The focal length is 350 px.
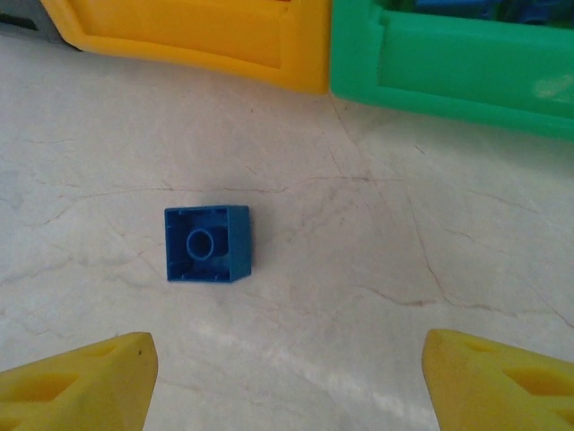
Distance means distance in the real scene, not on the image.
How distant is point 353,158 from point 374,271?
4.8 centimetres

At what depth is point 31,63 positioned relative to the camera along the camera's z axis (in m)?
0.207

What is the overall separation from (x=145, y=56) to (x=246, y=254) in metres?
0.091

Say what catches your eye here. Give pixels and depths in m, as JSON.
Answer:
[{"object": "pale marbled table", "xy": [404, 269], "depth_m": 0.142}, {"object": "green bin", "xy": [448, 63], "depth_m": 0.096}, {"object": "loose blue brick", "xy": [207, 243], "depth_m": 0.152}]

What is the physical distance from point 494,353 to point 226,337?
0.122 m

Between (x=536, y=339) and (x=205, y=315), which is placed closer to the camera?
(x=536, y=339)

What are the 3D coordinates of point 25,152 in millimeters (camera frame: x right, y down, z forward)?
(-155, -39, 211)

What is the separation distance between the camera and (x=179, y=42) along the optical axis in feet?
0.422

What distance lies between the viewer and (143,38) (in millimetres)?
134

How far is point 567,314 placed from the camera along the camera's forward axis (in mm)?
124

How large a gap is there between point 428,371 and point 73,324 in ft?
0.636

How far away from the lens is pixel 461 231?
0.135 metres

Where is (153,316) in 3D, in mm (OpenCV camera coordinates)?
(-67, 52, 183)

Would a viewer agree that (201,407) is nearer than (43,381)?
No

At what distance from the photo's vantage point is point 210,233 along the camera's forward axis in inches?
5.76

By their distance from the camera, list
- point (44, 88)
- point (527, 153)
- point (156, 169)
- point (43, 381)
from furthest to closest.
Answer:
point (44, 88) > point (156, 169) > point (527, 153) > point (43, 381)

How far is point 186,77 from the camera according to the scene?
173mm

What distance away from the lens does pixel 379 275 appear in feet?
0.476
